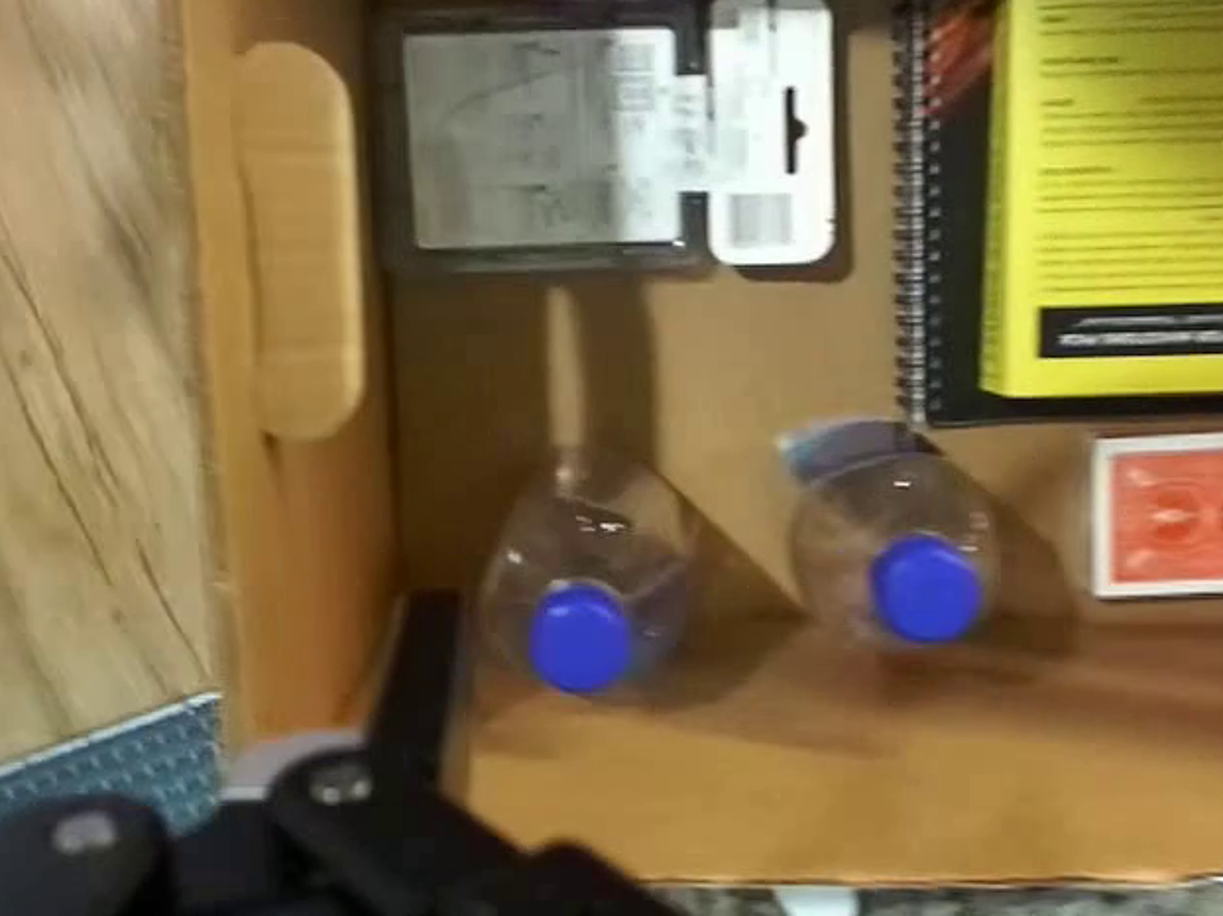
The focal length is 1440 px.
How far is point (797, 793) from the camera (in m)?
0.394
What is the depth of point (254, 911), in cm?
11.2
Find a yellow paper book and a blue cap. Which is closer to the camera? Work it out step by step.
Yellow paper book: pixel (1190, 97), depth ≈ 52.3 cm
Blue cap: pixel (929, 588), depth ≈ 41.4 cm
Compare the depths: 41.4 < 52.3
Closer to the camera: blue cap
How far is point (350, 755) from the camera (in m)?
0.119
